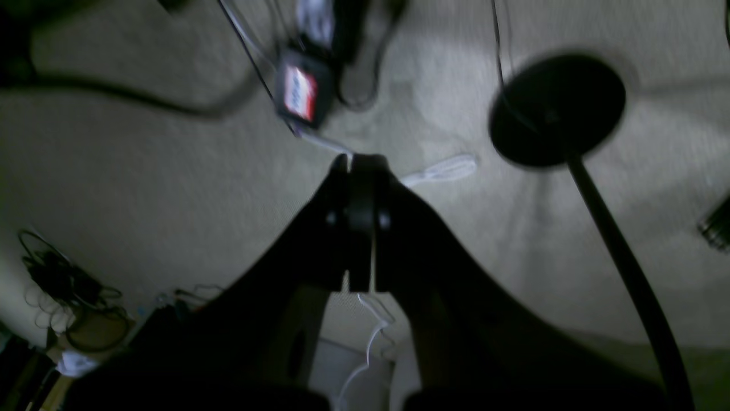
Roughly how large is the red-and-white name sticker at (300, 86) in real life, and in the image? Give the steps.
True size ~ 8.2 cm
Endpoints: (297, 115), (302, 71)
Size in the image = sqrt((302 - 297)**2 + (115 - 71)**2) = 44 px
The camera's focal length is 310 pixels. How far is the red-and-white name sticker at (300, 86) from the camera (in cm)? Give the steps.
Depth = focal length * true size / size in the image = 310 * 8.2 / 44 = 57.8 cm
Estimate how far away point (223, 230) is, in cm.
104.0
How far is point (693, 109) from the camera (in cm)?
52.8
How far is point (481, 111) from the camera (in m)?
0.603
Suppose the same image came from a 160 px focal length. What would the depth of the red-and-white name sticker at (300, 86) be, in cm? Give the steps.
Depth = focal length * true size / size in the image = 160 * 8.2 / 44 = 29.8 cm
